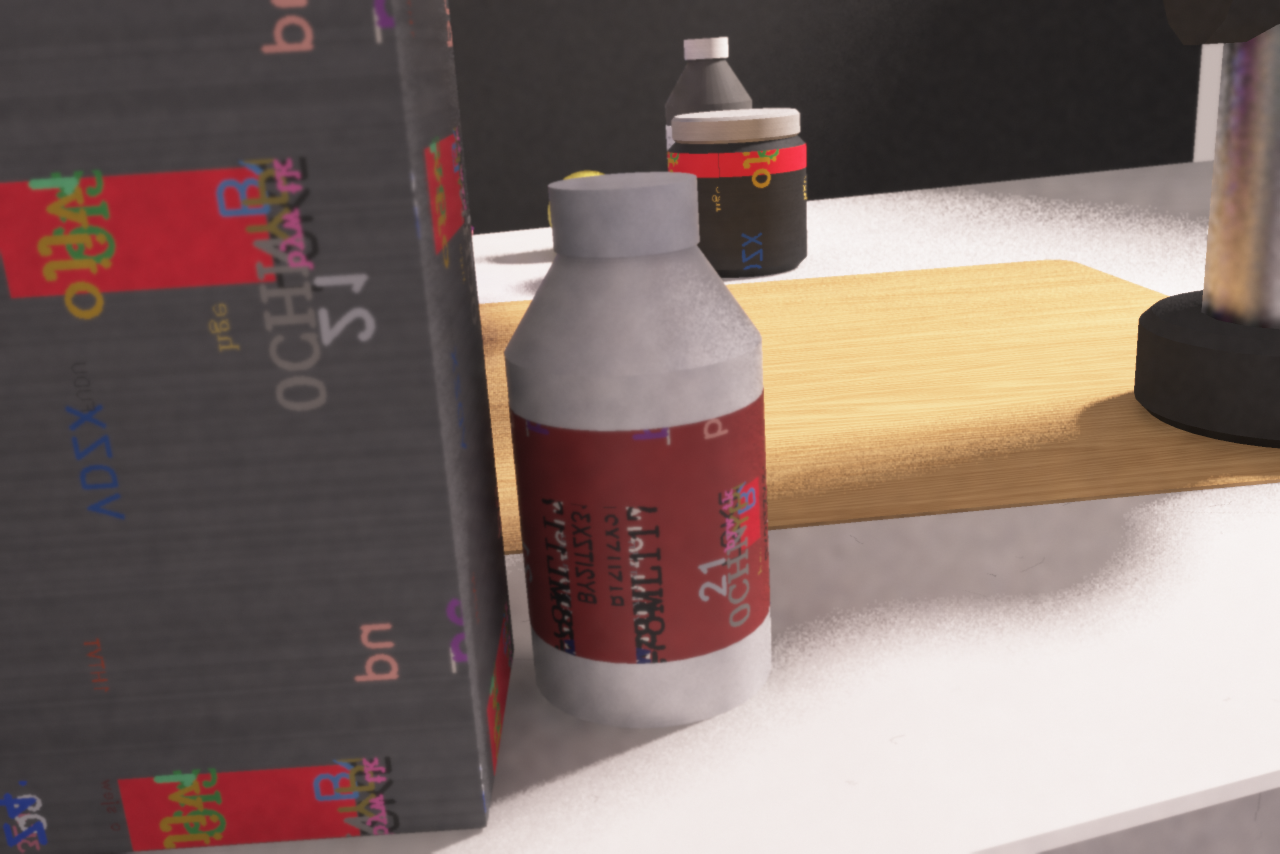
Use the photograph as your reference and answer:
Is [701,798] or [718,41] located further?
[718,41]

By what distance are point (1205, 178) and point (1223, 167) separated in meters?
0.714

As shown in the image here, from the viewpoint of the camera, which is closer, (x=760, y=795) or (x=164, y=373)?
(x=164, y=373)

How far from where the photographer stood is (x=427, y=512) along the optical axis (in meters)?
0.200

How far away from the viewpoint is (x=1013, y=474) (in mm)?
374

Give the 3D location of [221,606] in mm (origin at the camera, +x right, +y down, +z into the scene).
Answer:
(-71, 31, 204)

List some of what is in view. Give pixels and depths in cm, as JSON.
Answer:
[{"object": "jar", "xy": [746, 187], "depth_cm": 70.0}]

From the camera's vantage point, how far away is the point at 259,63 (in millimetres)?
178

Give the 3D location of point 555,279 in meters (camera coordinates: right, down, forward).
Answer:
(-0.017, -0.029, 0.239)

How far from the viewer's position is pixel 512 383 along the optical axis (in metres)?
0.243

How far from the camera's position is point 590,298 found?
0.232 meters

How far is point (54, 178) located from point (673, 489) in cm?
12.0

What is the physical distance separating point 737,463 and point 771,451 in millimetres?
170

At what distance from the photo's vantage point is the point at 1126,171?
1.112 meters

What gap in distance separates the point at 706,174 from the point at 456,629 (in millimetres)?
534

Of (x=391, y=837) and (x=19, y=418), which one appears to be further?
(x=391, y=837)

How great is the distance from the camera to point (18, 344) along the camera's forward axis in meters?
0.190

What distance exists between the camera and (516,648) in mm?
286
